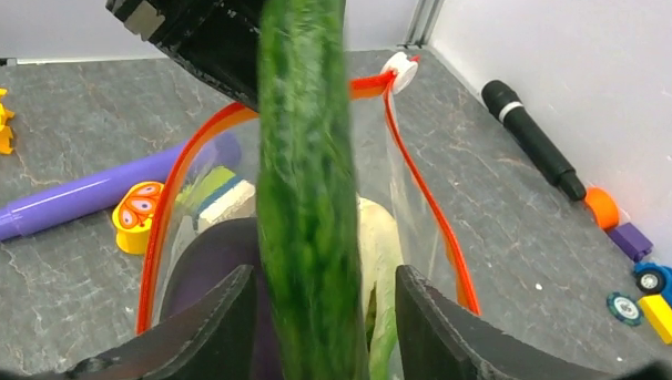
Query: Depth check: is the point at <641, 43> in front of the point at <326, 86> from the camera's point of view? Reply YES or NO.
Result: NO
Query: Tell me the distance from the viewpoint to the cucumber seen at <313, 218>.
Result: roughly 5.0 inches
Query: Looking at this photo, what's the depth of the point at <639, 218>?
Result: roughly 22.9 inches
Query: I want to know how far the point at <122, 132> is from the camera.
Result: roughly 20.8 inches
